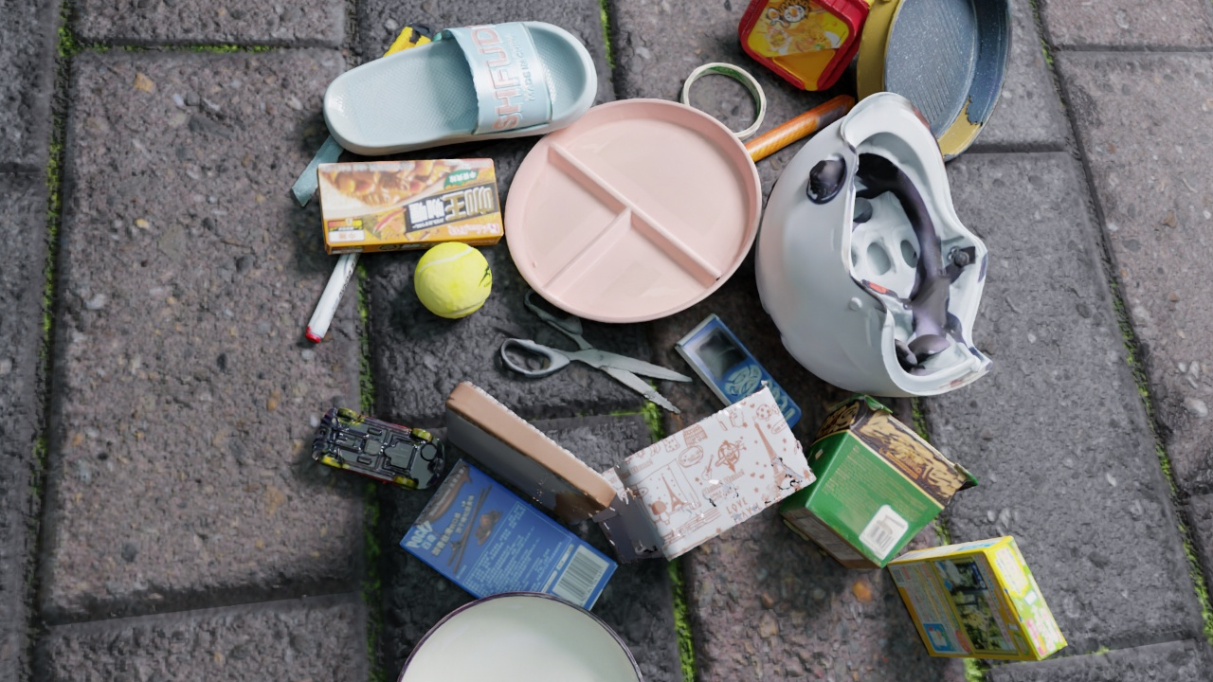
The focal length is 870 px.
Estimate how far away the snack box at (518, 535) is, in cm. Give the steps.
Opposite edges: (430, 499), (591, 609)
Physical size parallel to the image plane ≈ 15.9 cm
Size in pixels = √((591 − 430)² + (609 − 499)²) = 195 px
Depth = focal length × physical size ÷ size in pixels = 870 × 15.9 ÷ 195 = 70.9 cm
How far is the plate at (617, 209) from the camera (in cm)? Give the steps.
Opposite edges: (505, 206), (762, 206)
Physical size parallel to the image plane ≈ 23.0 cm
Size in pixels = 762 − 505 = 257 px
Depth = focal length × physical size ÷ size in pixels = 870 × 23.0 ÷ 257 = 77.9 cm
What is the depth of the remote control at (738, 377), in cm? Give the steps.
Opposite edges: (699, 323), (793, 427)
Physical size parallel to the image plane ≈ 12.6 cm
Size in pixels = √((793 − 699)² + (427 − 323)²) = 140 px
Depth = focal length × physical size ÷ size in pixels = 870 × 12.6 ÷ 140 = 78.3 cm
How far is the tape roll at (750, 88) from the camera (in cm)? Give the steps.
Opposite edges: (688, 74), (763, 120)
Physical size parallel to the image plane ≈ 8.8 cm
Size in pixels = √((763 − 688)² + (120 − 74)²) = 88 px
Depth = focal length × physical size ÷ size in pixels = 870 × 8.8 ÷ 88 = 87.0 cm
